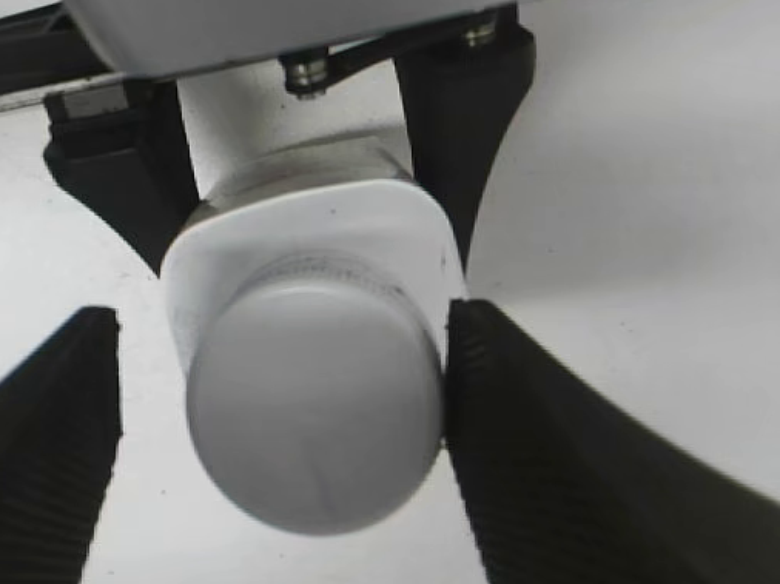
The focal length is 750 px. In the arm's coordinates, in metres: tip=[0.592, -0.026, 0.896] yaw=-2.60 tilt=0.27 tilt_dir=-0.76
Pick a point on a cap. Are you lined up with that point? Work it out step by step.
Cap: pixel (309, 426)
Spot straight below the gripper: (283, 362)
Error right in the picture ≈ 0.005 m
Error up in the picture ≈ -0.005 m
Picture right, in the arm's axes = (cos(yaw), sin(yaw)) = (cos(-2.60), sin(-2.60)) = (-0.857, -0.516)
Picture up, in the arm's axes = (-sin(yaw), cos(yaw)) = (0.516, -0.857)
Move = error right * picture right + error up * picture up = 0.005 * (-0.857, -0.516) + (-0.005) * (0.516, -0.857) = (-0.007, 0.002) m
Goal = tip + move = (0.592, -0.026) + (-0.007, 0.002) = (0.585, -0.024) m
Length of the move = sqrt((-0.007)^2 + 0.002^2) = 0.007 m
Lined up (within 0.02 m)? 0.007 < 0.02, so yes
